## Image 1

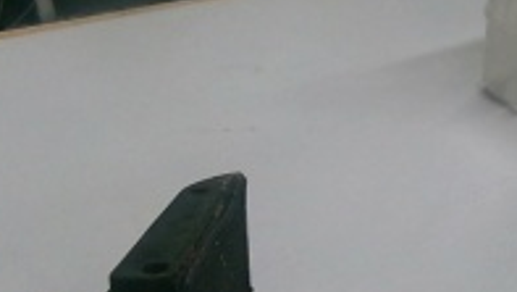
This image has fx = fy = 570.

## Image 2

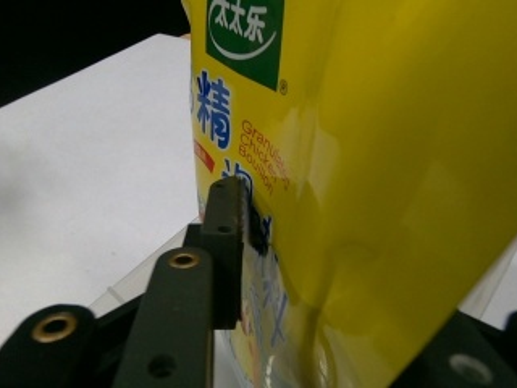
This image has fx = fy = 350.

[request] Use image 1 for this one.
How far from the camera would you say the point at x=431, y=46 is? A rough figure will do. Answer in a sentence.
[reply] It's roughly 16 in from the lens.
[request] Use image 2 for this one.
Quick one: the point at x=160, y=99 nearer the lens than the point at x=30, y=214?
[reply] no
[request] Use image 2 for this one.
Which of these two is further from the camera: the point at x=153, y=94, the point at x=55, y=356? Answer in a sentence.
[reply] I think the point at x=153, y=94.
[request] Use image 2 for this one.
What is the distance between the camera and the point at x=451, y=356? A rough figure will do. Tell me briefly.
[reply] Maybe 2 in.
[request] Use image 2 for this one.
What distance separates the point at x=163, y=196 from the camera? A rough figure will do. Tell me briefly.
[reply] Depth: 12 in.
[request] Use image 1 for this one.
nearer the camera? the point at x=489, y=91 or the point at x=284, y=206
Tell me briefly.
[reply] Closer: the point at x=284, y=206
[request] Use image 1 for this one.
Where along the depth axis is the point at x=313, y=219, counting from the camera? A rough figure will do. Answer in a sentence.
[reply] The point at x=313, y=219 sits about 10 in away.
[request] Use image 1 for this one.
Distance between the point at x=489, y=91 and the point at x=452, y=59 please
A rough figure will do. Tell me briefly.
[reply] Looks like 2 in.
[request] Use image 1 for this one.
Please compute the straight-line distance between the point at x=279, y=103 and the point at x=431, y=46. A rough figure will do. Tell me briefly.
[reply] 5 in
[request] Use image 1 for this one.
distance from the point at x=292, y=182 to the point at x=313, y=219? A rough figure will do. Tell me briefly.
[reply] Looks like 1 in.
